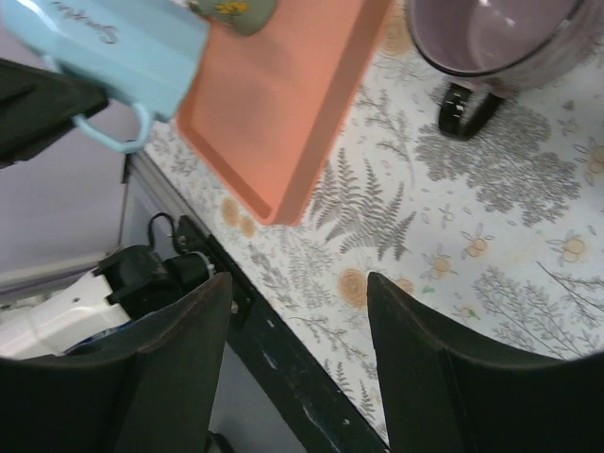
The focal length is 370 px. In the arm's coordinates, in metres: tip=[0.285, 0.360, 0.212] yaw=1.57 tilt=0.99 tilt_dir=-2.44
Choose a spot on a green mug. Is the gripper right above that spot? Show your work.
Green mug: at (246, 16)
Going straight down, the gripper lands at: (476, 224)
Offset right in the picture ≈ -0.216 m
Offset up in the picture ≈ 0.190 m
Picture right, in the arm's axes = (cos(yaw), sin(yaw)) = (cos(1.57), sin(1.57)) = (0.001, 1.000)
Picture up, in the arm's axes = (-sin(yaw), cos(yaw)) = (-1.000, 0.001)
Move = offset right · picture right + offset up · picture up = -0.216 · (0.001, 1.000) + 0.190 · (-1.000, 0.001) = (-0.190, -0.216) m
Goal = tip + move = (0.285, 0.360) + (-0.190, -0.216) = (0.095, 0.144) m
Distance to move = √((-0.190)² + (-0.216)²) = 0.288 m
Lined up (within 0.02 m)? 0.288 ≥ 0.02, so no
